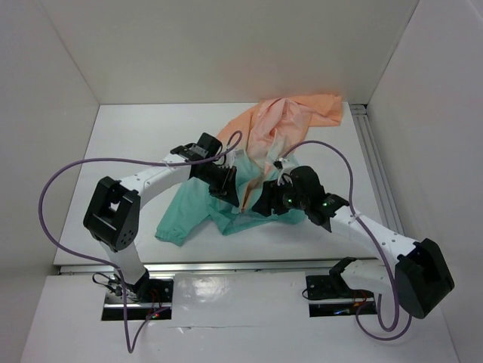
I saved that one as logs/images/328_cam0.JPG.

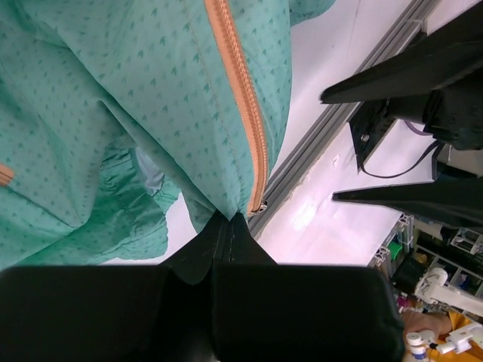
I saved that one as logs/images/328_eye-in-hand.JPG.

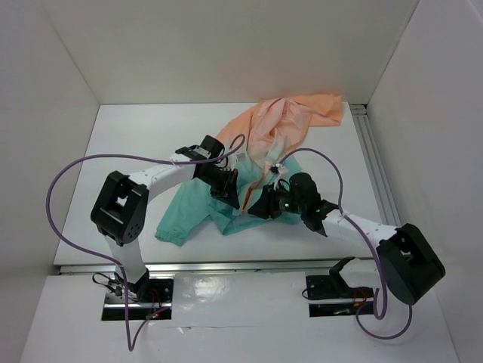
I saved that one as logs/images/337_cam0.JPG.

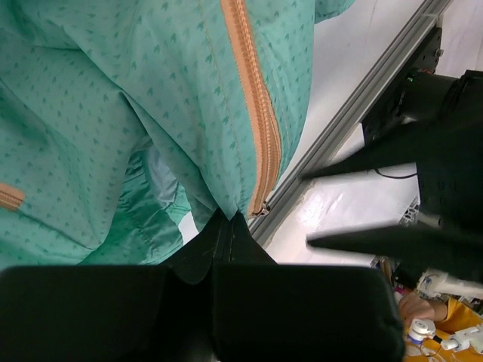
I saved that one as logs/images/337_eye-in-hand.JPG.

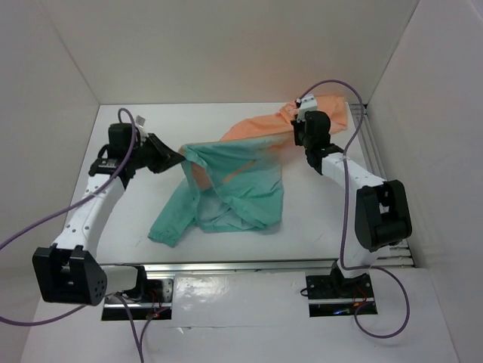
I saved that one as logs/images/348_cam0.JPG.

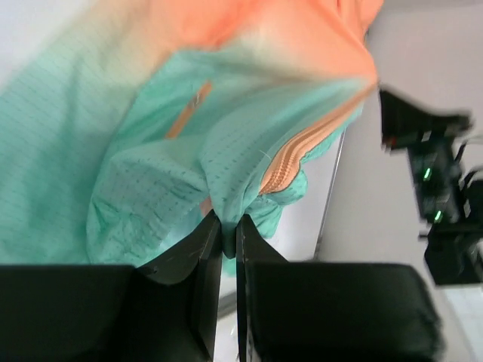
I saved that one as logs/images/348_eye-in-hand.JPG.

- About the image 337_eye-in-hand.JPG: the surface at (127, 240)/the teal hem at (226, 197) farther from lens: the surface at (127, 240)
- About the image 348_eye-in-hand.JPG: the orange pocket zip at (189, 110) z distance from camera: 34.9cm
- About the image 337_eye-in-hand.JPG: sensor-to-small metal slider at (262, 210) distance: 15.3cm
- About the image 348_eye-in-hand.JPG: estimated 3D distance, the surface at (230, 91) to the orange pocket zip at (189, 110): 6.2cm
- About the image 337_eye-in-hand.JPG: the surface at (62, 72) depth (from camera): 12.2cm
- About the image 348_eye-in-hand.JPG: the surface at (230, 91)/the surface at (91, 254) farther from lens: the surface at (230, 91)
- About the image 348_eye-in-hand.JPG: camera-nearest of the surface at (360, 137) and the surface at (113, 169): the surface at (113, 169)
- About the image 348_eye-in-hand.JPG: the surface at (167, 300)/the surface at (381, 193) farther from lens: the surface at (381, 193)
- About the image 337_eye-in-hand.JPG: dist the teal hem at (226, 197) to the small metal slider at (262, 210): 3.6cm
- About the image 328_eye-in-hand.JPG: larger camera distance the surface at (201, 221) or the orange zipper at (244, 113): the surface at (201, 221)
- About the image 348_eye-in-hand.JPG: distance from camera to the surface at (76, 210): 29.6cm
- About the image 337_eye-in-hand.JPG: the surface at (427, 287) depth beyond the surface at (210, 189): 80.2cm
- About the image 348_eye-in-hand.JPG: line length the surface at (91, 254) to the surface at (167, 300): 28.6cm
